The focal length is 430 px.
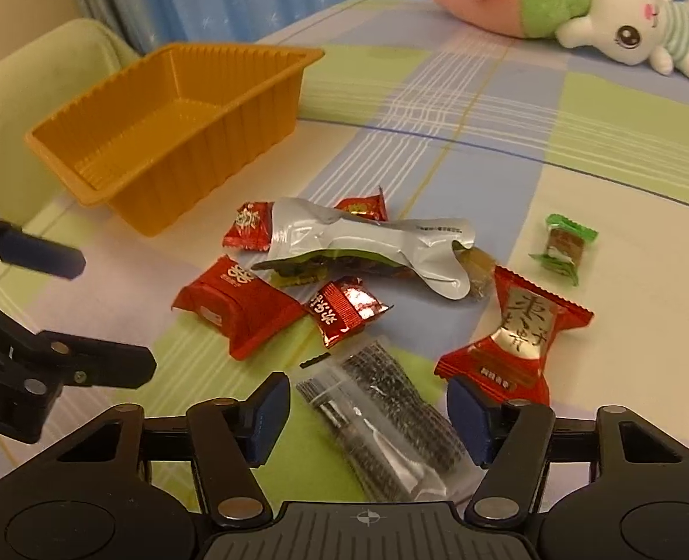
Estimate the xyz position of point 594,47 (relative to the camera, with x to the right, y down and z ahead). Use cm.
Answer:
(29.4, -27.8, 40.4)

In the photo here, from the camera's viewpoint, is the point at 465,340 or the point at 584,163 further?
the point at 584,163

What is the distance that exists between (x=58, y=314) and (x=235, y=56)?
0.28 m

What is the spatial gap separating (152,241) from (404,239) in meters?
0.18

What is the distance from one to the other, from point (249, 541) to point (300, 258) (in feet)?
0.59

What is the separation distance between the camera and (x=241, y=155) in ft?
1.04

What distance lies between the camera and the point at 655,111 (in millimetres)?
301

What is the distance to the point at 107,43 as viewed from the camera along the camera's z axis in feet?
3.30

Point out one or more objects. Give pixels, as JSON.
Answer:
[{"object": "tray", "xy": [175, 136]}]

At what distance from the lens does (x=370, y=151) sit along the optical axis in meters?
0.31

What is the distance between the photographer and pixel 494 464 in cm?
6.8

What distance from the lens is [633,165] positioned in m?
0.26

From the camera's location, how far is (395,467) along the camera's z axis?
0.477ft

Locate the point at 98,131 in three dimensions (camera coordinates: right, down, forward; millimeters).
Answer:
(-277, -164, 413)

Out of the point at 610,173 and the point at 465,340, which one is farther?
the point at 610,173

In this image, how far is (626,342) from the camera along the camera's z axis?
0.18 m

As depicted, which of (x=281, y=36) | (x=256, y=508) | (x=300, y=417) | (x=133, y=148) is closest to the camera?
(x=256, y=508)

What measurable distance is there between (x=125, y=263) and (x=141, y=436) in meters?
0.24
